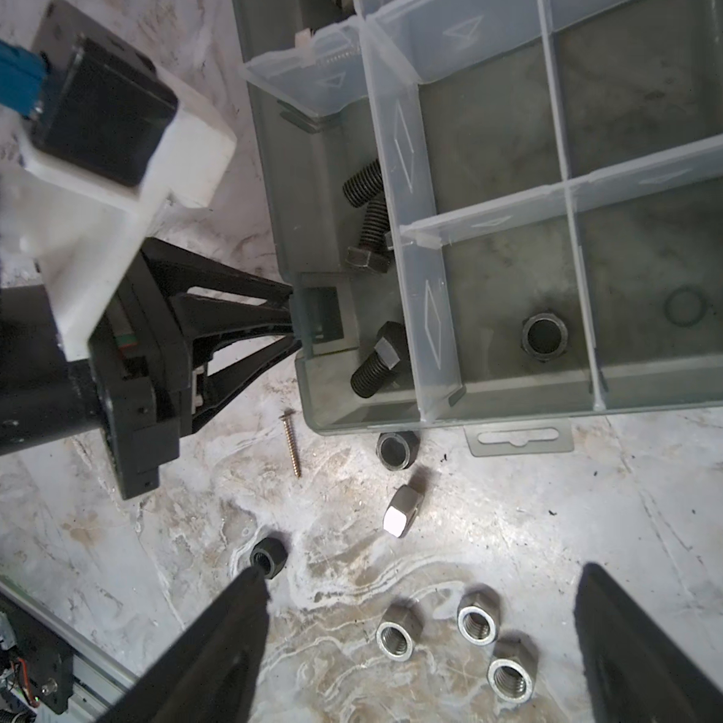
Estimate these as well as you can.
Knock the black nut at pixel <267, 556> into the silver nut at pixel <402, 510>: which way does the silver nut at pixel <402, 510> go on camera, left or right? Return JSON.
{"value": "right"}
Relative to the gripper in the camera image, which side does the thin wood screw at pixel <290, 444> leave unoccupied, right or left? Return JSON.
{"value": "right"}
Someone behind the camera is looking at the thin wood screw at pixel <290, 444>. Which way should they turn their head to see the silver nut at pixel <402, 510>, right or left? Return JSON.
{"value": "right"}
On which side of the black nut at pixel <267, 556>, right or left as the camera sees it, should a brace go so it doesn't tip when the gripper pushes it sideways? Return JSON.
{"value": "left"}
